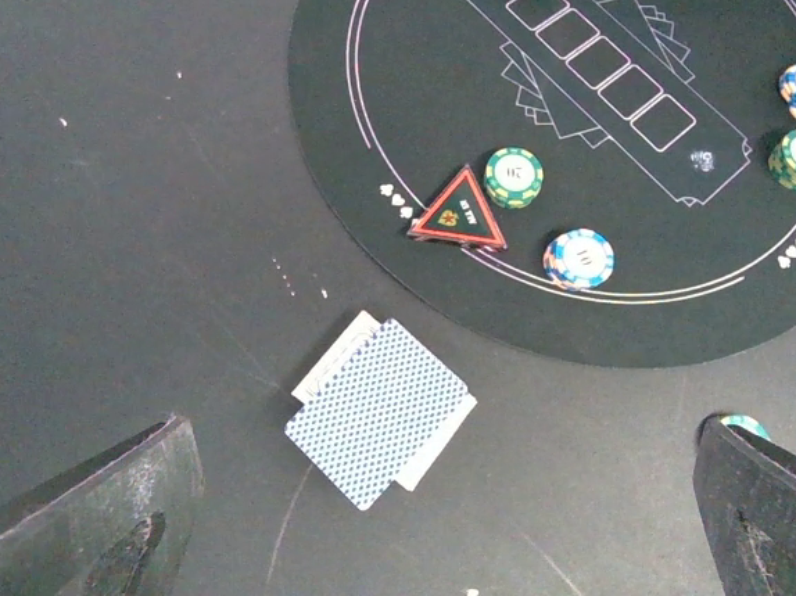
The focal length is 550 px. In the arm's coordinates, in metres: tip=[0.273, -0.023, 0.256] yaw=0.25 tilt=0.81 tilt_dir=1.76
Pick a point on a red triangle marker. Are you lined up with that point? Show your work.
Red triangle marker: at (459, 215)
Going straight down, the gripper lands at: (419, 469)
Error right in the picture ≈ 0.022 m
Error up in the picture ≈ 0.162 m
Picture right, in the arm's axes = (cos(yaw), sin(yaw)) = (cos(0.25), sin(0.25)) = (0.969, 0.247)
Picture up, in the arm's axes = (-sin(yaw), cos(yaw)) = (-0.247, 0.969)
Move = error right × picture right + error up × picture up = 0.022 × (0.969, 0.247) + 0.162 × (-0.247, 0.969) = (-0.019, 0.162) m
Goal = tip + move = (0.273, -0.023) + (-0.019, 0.162) = (0.254, 0.139) m
Distance to move = √((-0.019)² + 0.162²) = 0.163 m
Lined up (within 0.02 m)? 0.163 ≥ 0.02, so no
